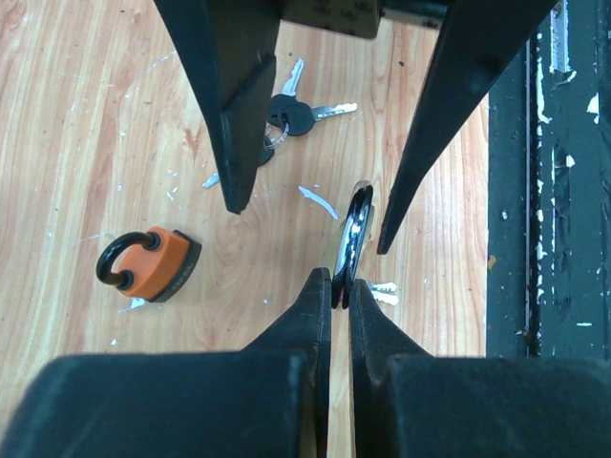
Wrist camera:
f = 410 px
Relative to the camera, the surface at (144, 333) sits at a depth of 10.9 in.
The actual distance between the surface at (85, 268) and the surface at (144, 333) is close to 2.4 in.
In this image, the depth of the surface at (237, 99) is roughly 5.3 in.
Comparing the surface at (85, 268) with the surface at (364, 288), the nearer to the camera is the surface at (364, 288).
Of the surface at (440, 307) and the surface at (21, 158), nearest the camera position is the surface at (440, 307).
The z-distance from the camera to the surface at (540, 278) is 9.6 in.
